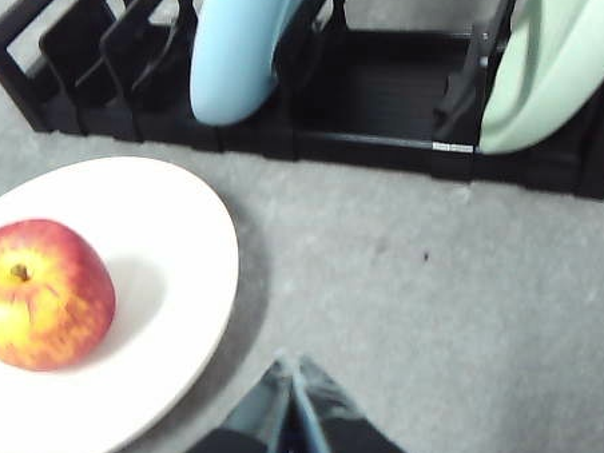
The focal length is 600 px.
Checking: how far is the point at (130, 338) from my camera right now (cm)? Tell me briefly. Seen from the camera, the point at (130, 338) lies at a depth of 32.1cm.
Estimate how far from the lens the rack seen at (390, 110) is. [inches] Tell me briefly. In camera coordinates, the rack seen at (390, 110) has a depth of 15.4in.
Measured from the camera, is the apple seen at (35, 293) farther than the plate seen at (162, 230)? no
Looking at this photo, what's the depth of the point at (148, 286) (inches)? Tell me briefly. The range from the camera to the point at (148, 286) is 13.4in.
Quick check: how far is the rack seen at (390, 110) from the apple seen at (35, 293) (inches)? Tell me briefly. Straight-line distance, the rack seen at (390, 110) to the apple seen at (35, 293): 9.4in.
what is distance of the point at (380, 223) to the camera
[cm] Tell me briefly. From the lens, the point at (380, 223) is about 33.9cm away.
